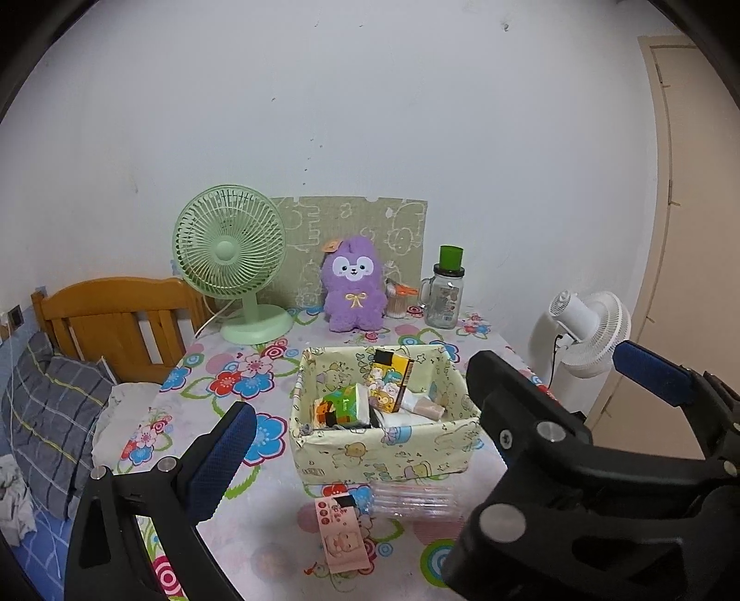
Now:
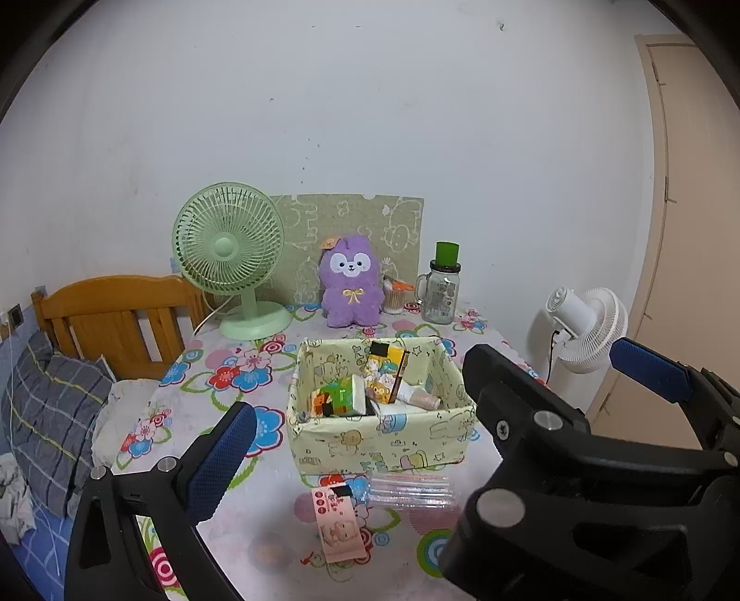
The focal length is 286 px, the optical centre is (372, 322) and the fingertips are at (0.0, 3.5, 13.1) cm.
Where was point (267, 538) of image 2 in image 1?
[270, 548]
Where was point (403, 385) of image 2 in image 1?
[407, 394]
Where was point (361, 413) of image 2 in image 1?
[365, 422]
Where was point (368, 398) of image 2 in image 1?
[372, 407]
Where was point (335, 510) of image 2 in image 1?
[339, 520]
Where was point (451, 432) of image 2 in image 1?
[455, 442]
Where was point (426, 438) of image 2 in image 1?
[431, 449]
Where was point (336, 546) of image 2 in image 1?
[340, 556]
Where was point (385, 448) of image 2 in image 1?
[389, 459]
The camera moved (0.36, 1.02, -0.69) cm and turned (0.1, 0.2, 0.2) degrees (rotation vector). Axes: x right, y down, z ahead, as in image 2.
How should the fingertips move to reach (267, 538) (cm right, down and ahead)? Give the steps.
Same point in image 1: (270, 548)
Lens distortion: too large to triangulate
Depth by eye: about 21.2 cm
Right of the camera: about -10.7 cm
Down from the camera: about 21.8 cm
From the fingertips = (right, down, depth) - fingertips = (-10.7, 21.8, 21.2) - (0.0, 3.5, 13.1) = (-10.7, 18.3, 8.1) cm
If I closed now, would that point be between the fingertips? no
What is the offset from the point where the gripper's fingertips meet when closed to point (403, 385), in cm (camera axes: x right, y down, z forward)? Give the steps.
Same point in image 1: (407, 394)
Lens distortion: small
Corrected for the turn = (407, 394) rotated by (-0.1, -0.2, -0.2) degrees = (406, 394)
Shift in y = 394 - 385 = 9 px, too small to triangulate
Depth by eye: about 37.1 cm
Right of the camera: about 4.0 cm
Down from the camera: about 8.4 cm
From the fingertips = (right, down, depth) - fingertips = (4.0, 8.4, 37.1) - (0.0, 3.5, 13.1) = (4.0, 4.9, 24.0) cm
If I closed now, would that point be between the fingertips? no
